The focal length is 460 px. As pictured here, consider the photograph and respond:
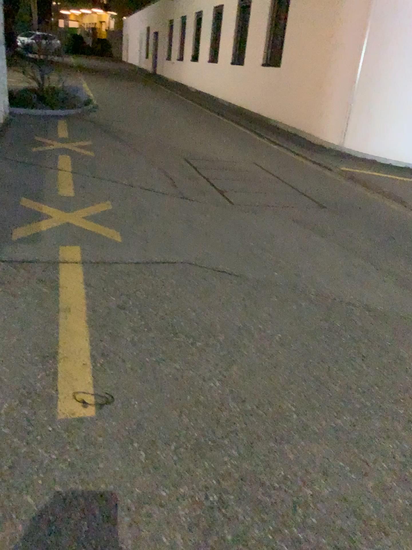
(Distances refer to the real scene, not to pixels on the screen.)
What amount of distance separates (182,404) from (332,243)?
2.74m

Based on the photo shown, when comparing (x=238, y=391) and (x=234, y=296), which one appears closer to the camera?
(x=238, y=391)

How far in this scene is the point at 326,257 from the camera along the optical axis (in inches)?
154

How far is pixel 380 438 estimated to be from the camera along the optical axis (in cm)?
201

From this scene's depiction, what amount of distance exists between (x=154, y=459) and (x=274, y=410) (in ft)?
2.04

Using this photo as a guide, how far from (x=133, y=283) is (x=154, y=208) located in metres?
1.57

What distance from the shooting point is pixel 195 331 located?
2.60 metres

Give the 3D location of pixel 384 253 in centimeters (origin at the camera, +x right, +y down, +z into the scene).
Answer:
(166, -14, 424)

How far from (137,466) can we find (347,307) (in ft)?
6.46

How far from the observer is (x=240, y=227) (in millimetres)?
4285

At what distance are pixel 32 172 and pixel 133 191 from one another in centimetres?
114

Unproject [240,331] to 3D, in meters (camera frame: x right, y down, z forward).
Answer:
(0.21, 0.36, 2.67)

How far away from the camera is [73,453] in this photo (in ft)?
5.60

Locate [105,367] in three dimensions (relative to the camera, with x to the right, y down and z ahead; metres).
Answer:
(-0.48, 0.47, 2.19)

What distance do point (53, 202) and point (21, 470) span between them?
3017 mm

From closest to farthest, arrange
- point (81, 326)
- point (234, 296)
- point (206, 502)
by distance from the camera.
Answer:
point (206, 502), point (81, 326), point (234, 296)

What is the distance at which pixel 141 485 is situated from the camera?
5.32 ft

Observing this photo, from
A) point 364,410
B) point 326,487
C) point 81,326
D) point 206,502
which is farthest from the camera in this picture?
point 81,326

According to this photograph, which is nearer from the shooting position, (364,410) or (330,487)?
(330,487)

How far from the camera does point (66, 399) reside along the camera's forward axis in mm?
1953

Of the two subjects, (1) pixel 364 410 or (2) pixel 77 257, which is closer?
(1) pixel 364 410

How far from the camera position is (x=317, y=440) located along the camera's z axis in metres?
1.94

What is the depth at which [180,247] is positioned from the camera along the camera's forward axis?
367 cm
